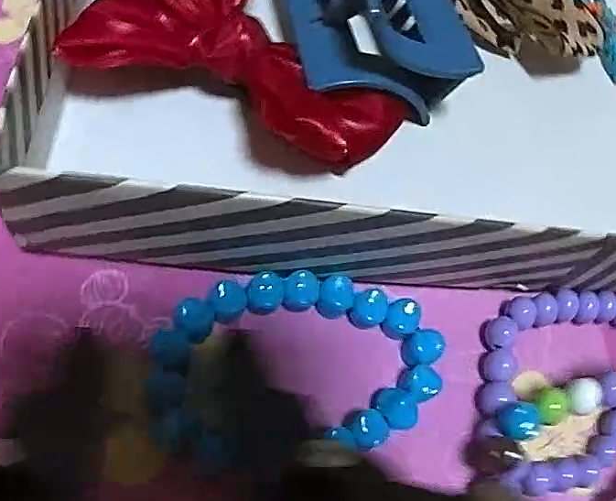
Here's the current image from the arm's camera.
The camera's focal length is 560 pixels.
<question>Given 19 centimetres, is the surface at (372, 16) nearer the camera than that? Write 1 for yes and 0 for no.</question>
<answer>1</answer>
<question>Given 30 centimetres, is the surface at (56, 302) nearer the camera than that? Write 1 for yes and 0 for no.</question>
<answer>1</answer>
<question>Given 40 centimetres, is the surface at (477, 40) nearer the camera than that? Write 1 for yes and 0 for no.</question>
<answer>1</answer>
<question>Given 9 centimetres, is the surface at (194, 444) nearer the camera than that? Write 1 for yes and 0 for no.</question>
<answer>0</answer>
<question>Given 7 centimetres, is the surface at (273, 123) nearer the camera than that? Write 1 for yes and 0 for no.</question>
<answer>0</answer>
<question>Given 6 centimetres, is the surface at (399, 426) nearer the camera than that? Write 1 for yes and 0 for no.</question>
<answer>0</answer>
